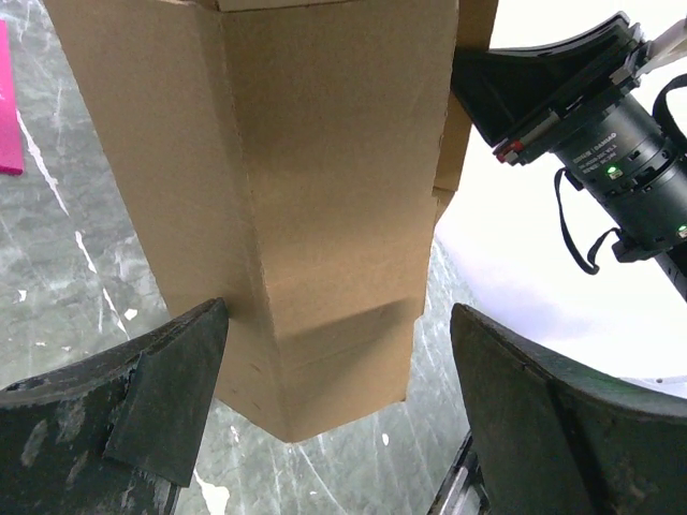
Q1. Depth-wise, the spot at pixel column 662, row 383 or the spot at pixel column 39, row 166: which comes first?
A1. the spot at pixel column 39, row 166

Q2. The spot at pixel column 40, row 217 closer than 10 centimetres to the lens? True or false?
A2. false

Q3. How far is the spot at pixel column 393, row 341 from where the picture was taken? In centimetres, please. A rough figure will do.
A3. 18 centimetres

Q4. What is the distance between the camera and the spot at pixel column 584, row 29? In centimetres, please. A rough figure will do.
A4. 64 centimetres

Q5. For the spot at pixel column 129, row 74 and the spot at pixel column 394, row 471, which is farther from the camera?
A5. the spot at pixel column 394, row 471

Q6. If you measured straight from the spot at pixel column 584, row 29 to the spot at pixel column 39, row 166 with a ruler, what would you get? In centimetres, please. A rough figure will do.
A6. 74 centimetres

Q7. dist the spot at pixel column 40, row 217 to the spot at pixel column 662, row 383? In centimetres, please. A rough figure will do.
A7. 57 centimetres

